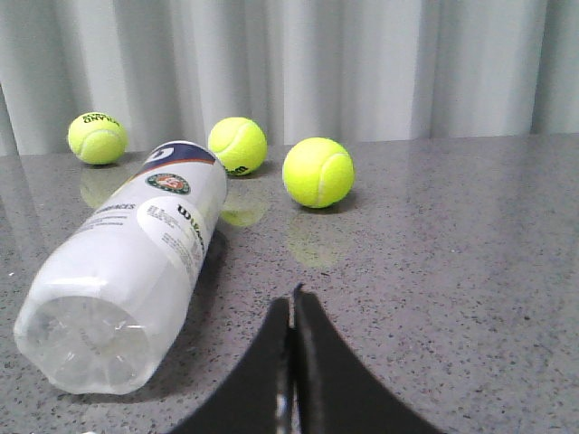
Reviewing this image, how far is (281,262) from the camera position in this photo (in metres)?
0.332

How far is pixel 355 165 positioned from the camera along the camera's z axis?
55.0cm

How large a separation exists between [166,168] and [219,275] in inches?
3.30

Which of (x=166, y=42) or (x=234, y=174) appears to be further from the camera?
(x=166, y=42)

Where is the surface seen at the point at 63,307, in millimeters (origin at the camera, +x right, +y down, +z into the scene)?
(-95, 43, 193)

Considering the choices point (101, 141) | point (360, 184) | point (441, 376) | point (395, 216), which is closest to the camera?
point (441, 376)

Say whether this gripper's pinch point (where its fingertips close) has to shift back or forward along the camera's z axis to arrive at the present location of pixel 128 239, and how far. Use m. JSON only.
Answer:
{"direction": "forward", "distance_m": 0.103}

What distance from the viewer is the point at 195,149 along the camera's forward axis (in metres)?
0.359

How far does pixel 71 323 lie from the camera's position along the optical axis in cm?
19.6

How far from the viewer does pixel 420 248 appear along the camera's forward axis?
1.138 ft

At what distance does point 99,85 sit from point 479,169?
0.499 metres

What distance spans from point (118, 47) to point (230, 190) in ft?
0.874

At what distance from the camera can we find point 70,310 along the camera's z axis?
193 millimetres

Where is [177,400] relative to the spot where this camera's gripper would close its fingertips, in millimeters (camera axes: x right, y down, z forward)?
(-55, 61, 98)

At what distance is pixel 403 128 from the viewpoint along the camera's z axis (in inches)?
25.40

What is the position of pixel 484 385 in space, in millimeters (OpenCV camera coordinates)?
(96, 87, 218)

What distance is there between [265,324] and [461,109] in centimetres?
64.3

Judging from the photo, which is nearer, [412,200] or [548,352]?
[548,352]

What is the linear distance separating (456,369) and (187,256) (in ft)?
0.498

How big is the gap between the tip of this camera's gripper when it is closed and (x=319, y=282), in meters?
0.191

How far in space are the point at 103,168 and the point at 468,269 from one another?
1.458 ft

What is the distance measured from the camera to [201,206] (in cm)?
29.2

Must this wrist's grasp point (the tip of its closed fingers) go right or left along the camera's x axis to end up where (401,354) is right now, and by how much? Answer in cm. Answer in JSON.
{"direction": "right", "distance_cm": 5.8}

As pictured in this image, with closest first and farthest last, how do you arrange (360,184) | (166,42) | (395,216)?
(395,216), (360,184), (166,42)

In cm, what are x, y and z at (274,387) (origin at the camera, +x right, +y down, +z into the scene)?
(-0.2, 3.0, 7.3)

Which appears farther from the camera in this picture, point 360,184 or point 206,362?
point 360,184

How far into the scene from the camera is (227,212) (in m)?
0.424
